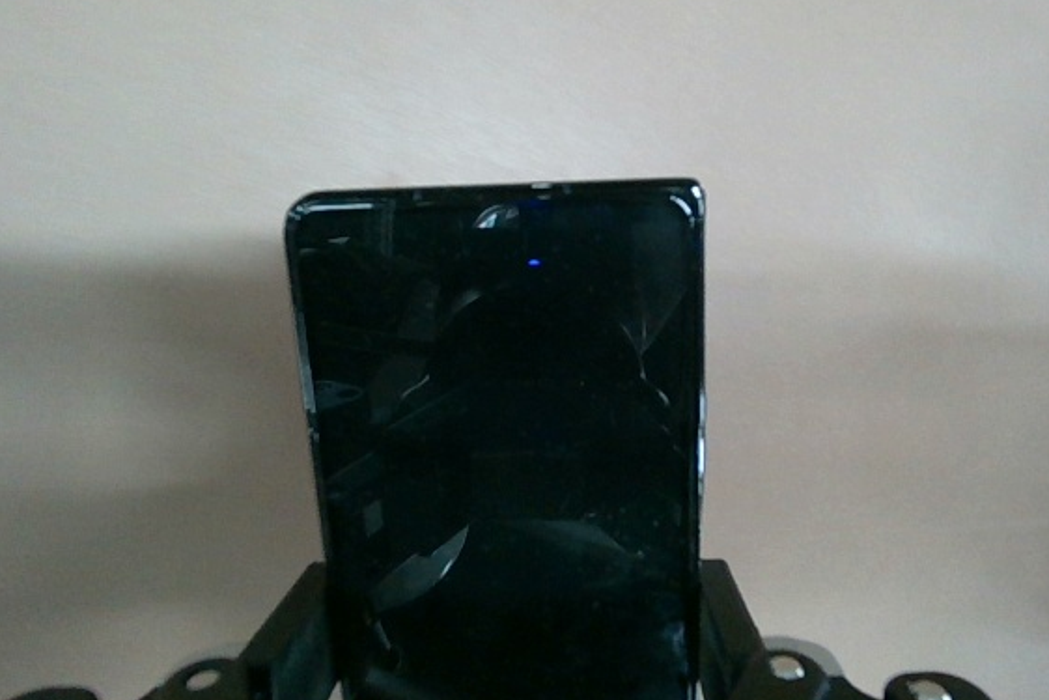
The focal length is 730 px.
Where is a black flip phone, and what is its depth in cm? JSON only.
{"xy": [504, 350], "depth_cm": 12.6}
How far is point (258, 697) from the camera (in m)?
0.115
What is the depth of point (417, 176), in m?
0.241
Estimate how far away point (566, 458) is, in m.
0.131
